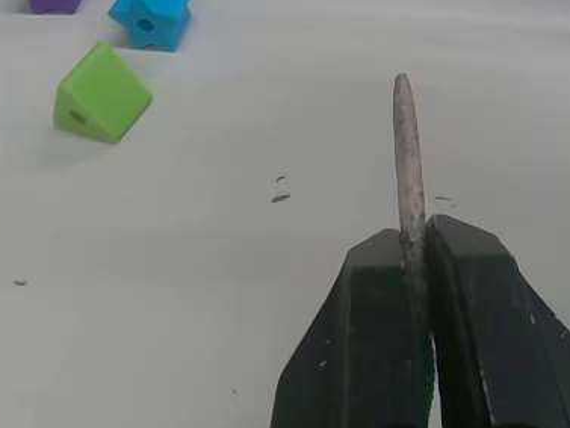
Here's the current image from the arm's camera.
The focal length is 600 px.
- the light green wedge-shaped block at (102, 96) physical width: 30mm
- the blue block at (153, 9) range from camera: 269mm
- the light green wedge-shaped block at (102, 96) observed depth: 244mm
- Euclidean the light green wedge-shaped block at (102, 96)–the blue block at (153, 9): 51mm
